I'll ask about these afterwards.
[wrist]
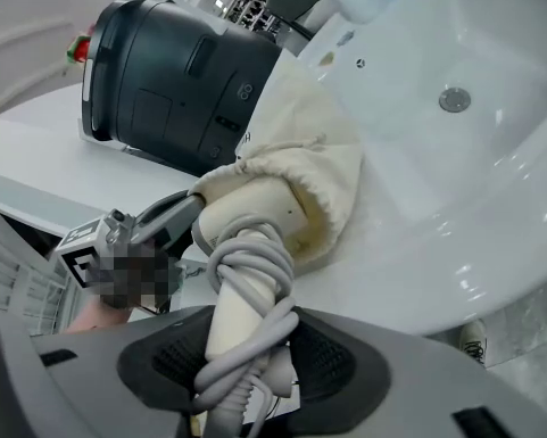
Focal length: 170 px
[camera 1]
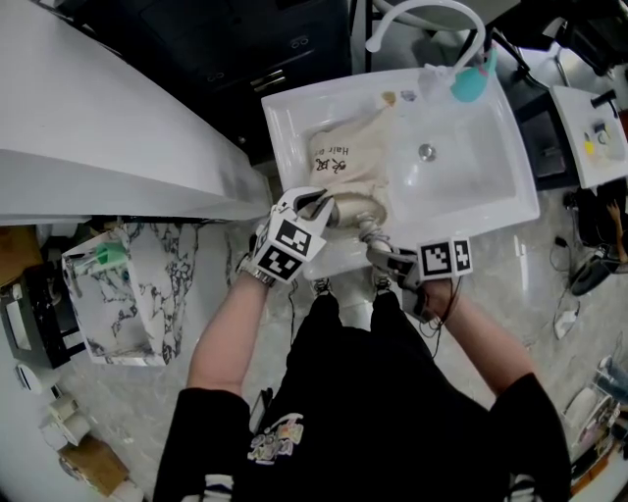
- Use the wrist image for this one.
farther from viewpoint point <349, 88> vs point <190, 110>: point <190, 110>
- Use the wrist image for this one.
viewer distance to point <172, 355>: 5.6 centimetres
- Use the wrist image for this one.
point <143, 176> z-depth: 46.0 centimetres
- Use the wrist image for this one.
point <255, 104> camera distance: 48.5 centimetres
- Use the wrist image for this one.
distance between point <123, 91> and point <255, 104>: 43.3 centimetres
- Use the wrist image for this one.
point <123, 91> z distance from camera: 34.4 centimetres
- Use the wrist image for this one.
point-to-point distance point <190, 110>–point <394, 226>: 60.2 centimetres
